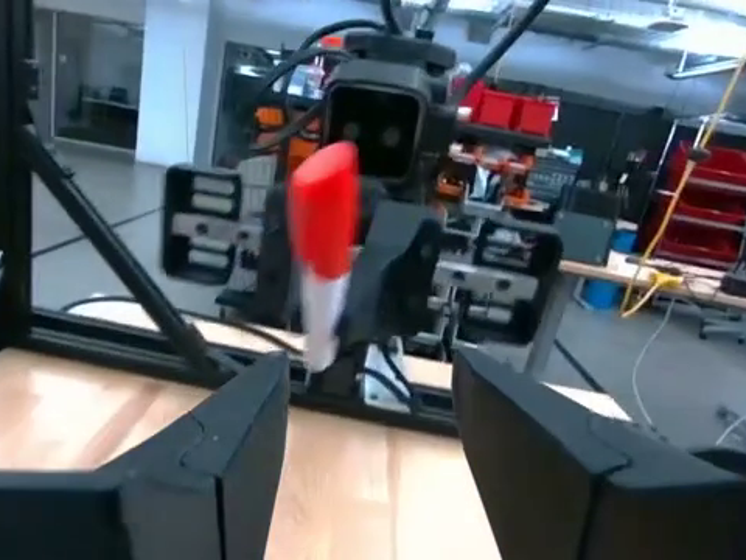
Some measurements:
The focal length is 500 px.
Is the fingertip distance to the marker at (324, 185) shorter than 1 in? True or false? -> False
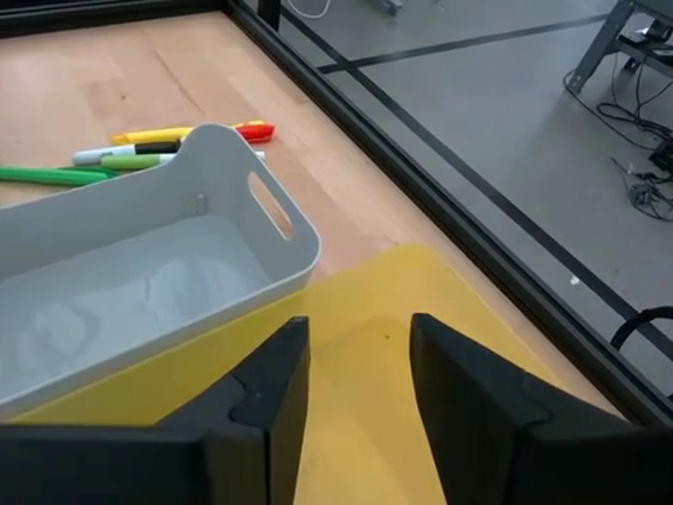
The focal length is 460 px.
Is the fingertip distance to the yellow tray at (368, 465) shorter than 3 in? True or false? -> False
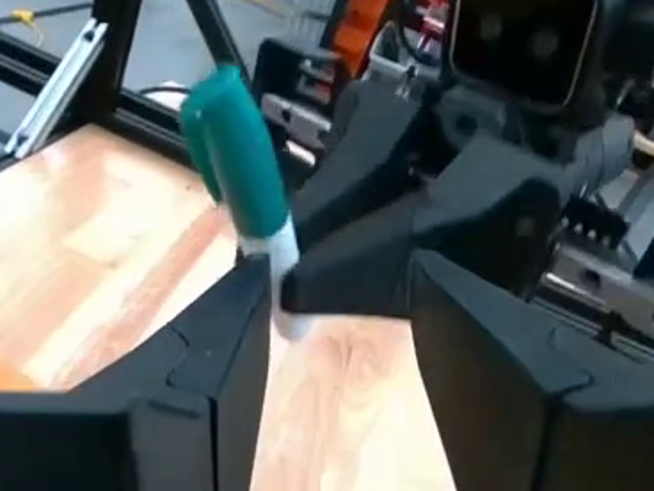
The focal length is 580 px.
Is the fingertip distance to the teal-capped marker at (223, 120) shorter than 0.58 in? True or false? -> False
